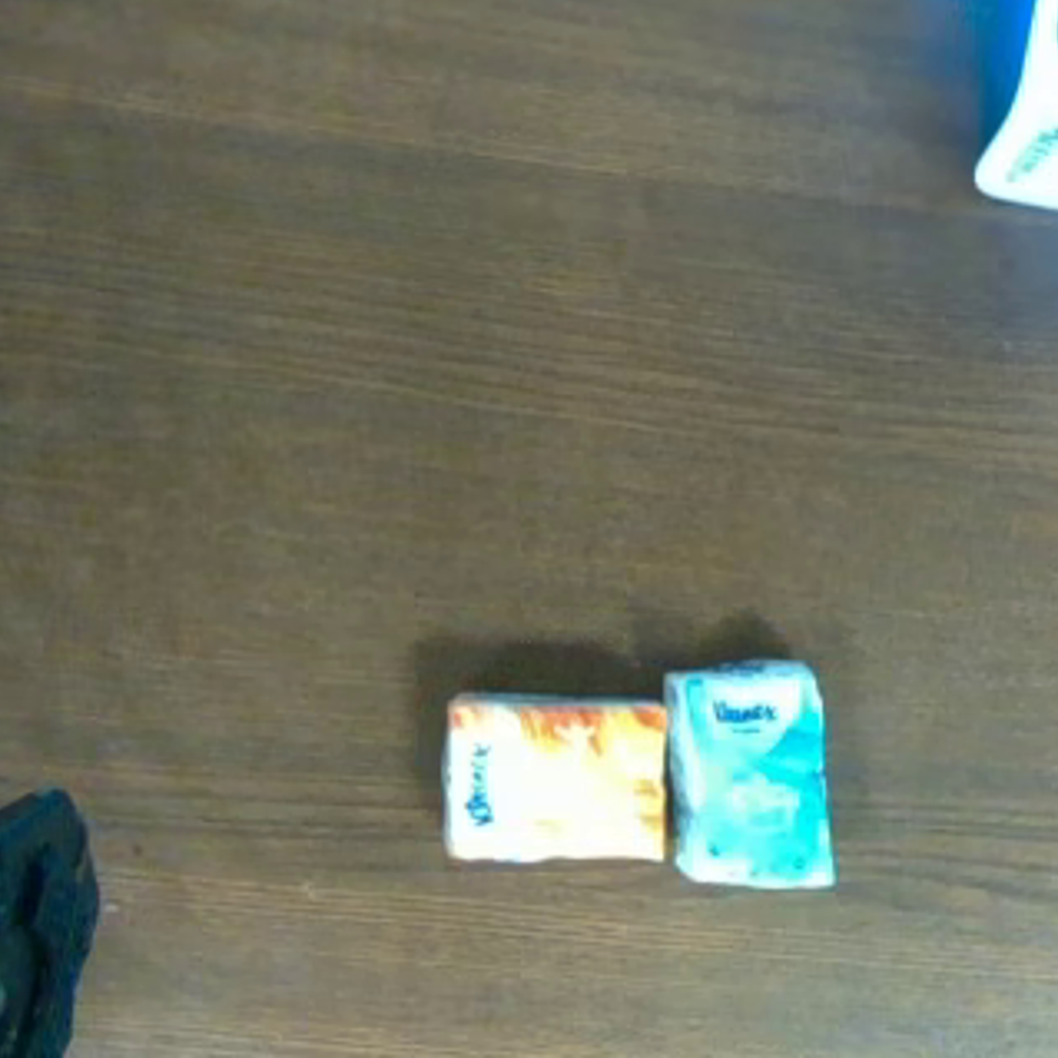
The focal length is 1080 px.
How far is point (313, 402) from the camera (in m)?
0.410
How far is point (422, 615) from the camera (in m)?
0.398
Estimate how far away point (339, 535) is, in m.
0.401
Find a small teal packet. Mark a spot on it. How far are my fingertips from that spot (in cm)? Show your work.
Where the fingertips would meet: at (622, 846), depth ~ 9.5 cm
Small teal packet: at (747, 711), depth ~ 37.0 cm
Ahead = object depth - fingertip depth = 37.0 - 9.5 = 27.5 cm
Right of the fingertips ~ 4.0 cm
Down from the fingertips ~ 5.1 cm
Distance = sqrt(ahead**2 + right**2 + down**2) = sqrt(27.5**2 + 4.0**2 + 5.1**2) = 28.3 cm
